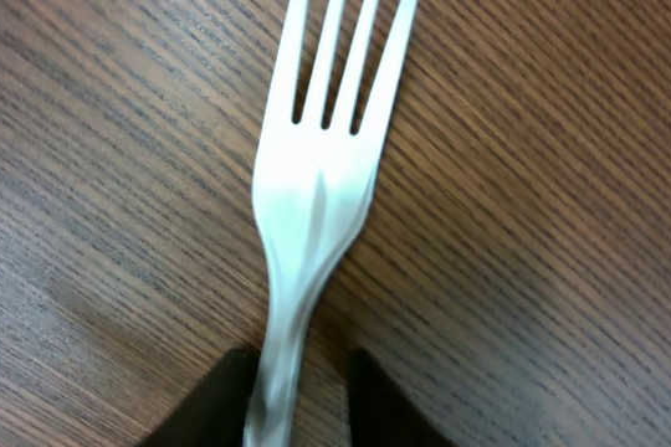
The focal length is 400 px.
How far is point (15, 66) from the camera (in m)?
0.089
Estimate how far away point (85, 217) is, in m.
0.094
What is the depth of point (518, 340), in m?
0.100
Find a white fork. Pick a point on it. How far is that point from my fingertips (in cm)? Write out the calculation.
Where the fingertips would meet: pixel (297, 367), depth ≈ 9.5 cm
White fork: pixel (316, 167), depth ≈ 8.8 cm
Ahead = object depth − fingertip depth = 8.8 − 9.5 = -0.7 cm
Right of the fingertips ≈ 0.4 cm
Down from the fingertips ≈ -4.6 cm
Straight-line distance = √(ahead² + right² + down²) = √((-0.7)² + 0.4² + (-4.6)²) = 4.7 cm
